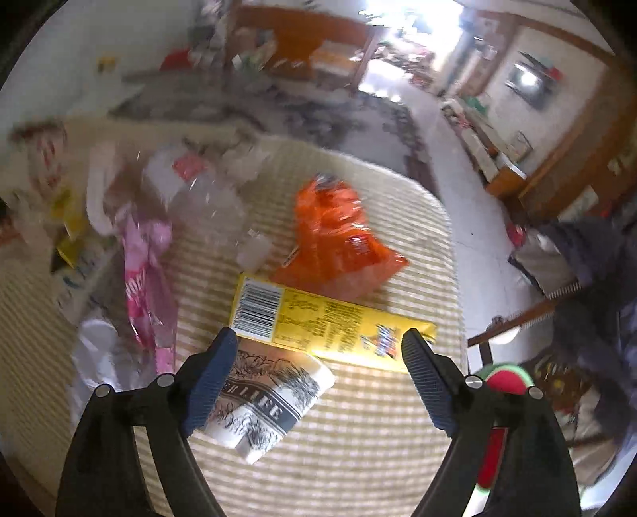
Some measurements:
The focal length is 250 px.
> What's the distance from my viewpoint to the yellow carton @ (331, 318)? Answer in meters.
0.14
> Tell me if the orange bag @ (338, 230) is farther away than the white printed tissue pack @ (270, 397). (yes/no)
yes
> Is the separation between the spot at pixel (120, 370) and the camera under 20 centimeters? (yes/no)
yes
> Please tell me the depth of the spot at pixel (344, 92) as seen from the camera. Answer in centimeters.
46
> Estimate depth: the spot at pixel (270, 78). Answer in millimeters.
436
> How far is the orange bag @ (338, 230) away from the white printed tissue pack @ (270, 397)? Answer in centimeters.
13
